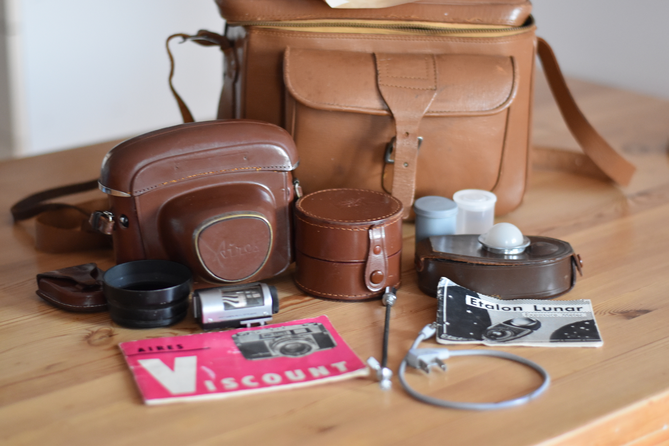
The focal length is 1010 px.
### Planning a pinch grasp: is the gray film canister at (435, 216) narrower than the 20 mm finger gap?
Nope.

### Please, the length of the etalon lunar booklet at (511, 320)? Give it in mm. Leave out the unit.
111

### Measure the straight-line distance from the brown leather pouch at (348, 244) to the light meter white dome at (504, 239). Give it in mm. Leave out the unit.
113

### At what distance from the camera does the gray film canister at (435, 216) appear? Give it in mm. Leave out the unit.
769

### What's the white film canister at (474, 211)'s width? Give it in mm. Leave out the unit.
36

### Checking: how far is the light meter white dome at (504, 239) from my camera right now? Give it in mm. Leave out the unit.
726

